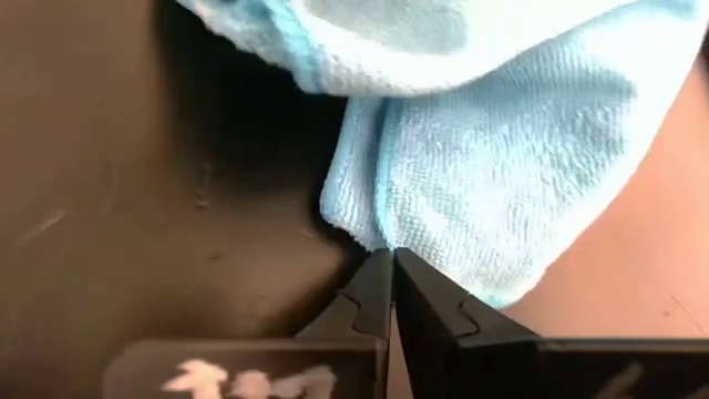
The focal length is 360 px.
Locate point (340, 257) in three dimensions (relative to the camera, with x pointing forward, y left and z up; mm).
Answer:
(119, 5, -19)

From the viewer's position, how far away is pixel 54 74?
0.101 meters

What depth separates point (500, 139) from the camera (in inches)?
5.16

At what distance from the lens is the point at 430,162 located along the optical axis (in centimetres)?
12.7

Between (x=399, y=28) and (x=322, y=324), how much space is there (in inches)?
3.48

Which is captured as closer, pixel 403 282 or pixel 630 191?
pixel 403 282

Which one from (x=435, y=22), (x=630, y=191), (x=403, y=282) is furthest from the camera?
(x=630, y=191)

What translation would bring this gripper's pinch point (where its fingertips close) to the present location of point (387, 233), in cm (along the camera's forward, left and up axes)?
(0.9, 0.0, 0.8)

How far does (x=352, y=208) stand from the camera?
0.388 feet

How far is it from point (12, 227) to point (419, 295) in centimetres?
9.8

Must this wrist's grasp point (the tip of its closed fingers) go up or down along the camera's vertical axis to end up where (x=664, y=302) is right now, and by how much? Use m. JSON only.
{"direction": "down", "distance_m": 0.037}

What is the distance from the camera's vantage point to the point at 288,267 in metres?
0.111

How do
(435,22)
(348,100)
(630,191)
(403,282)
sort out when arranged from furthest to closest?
(630,191) > (348,100) > (435,22) > (403,282)

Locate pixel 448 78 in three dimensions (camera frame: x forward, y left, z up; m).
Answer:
(0.103, -0.026, 0.035)

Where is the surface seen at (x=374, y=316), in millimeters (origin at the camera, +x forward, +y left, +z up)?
(64, -3, -20)

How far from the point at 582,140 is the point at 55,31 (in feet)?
0.570

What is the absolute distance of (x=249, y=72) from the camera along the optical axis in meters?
0.126

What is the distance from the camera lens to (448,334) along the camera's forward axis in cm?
5.9

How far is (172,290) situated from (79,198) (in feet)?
0.113

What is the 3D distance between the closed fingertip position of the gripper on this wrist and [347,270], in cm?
1.7

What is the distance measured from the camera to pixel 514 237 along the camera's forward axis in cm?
12.8

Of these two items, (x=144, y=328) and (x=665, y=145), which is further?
(x=665, y=145)

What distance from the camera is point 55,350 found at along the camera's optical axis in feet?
0.268

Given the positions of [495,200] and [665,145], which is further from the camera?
[665,145]

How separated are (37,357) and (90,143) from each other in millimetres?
55

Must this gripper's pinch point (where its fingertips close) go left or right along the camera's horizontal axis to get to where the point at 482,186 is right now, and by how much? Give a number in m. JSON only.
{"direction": "right", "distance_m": 0.035}

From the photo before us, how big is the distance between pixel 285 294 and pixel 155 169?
0.174 ft
